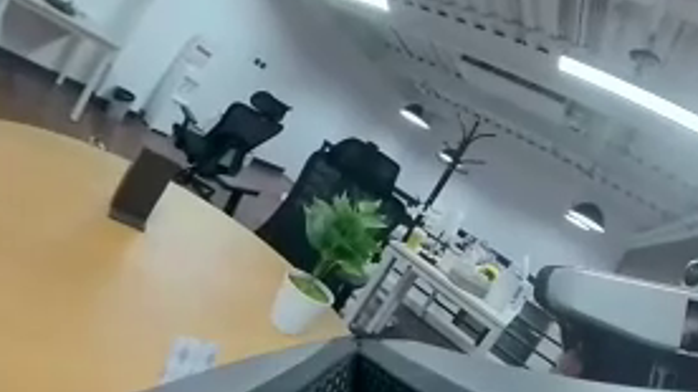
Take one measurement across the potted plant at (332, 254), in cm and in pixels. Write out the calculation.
Physical size ≈ 25.9 cm
Opposite edges: (310, 324), (351, 199)
Apparent size = √((351 − 310)² + (324 − 199)²) = 132 px
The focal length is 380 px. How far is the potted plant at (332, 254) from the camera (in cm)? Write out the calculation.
Distance = focal length × physical size / apparent size = 380 × 25.9 / 132 = 74.6 cm
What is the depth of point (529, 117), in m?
4.925
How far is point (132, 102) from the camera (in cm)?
361.2
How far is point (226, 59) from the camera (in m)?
4.847
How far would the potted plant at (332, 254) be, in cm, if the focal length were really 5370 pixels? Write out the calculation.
Distance = focal length × physical size / apparent size = 5370 × 25.9 / 132 = 1053.7 cm
